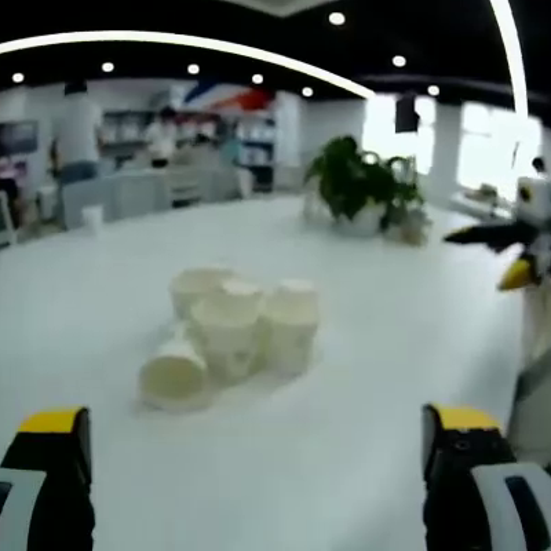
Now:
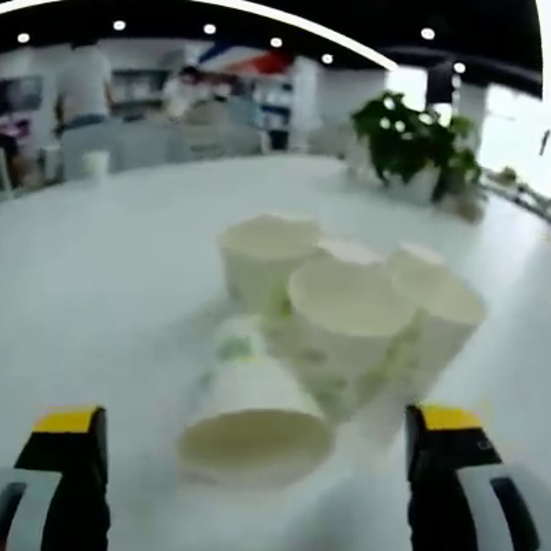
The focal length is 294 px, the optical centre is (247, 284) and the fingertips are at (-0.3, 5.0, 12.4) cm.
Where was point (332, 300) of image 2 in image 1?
[217, 314]
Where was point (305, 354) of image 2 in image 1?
[202, 339]
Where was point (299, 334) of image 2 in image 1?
[200, 330]
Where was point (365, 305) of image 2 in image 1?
[235, 316]
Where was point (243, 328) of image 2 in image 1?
[173, 329]
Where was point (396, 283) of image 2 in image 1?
[260, 303]
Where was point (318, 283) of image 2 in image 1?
[212, 305]
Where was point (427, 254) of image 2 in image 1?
[303, 285]
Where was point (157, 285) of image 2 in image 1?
[137, 313]
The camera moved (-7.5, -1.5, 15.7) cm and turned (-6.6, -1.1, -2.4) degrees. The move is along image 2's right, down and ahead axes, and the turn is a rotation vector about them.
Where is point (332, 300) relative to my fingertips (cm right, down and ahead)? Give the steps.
Same point in image 1: (217, 314)
Lens distortion: small
With the camera's turn undone = (217, 314) rotated by (6.6, 1.1, 2.4) degrees = (222, 279)
Shift in x = 222 - 332 = -110 px
Pixels from centre = 222 - 247 = -25 px
Depth = (focal length * move right - pixels from centre * move ahead) / shift = (294 * (-7.5) - (-25) * 15.7) / (-110) = (-2205 - (-392.5)) / (-110) = -1812.5 / (-110) = 16.5 cm
Right of the camera ~ 4.9 cm
Down from the camera ~ 1.0 cm
From the fingertips = (right, down, depth) - fingertips = (4.9, 1.0, 16.5) - (-0.3, 5.0, 12.4) = (5.2, -4.0, 4.1) cm
Between the fingers? no
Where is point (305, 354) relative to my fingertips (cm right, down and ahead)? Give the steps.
Same point in image 1: (202, 339)
Lens distortion: small
With the camera's turn undone = (202, 339) rotated by (6.6, 1.1, 2.4) degrees = (207, 303)
Shift in x = 207 - 305 = -98 px
Pixels from centre = 207 - 247 = -40 px
Depth = (focal length * move right - pixels from centre * move ahead) / shift = (294 * (-7.5) - (-40) * 15.7) / (-98) = (-2205 - (-628)) / (-98) = -1577 / (-98) = 16.1 cm
Right of the camera ~ 3.2 cm
Down from the camera ~ 4.0 cm
From the fingertips = (right, down, depth) - fingertips = (3.2, 4.0, 16.1) - (-0.3, 5.0, 12.4) = (3.5, -1.0, 3.7) cm
Between the fingers? no
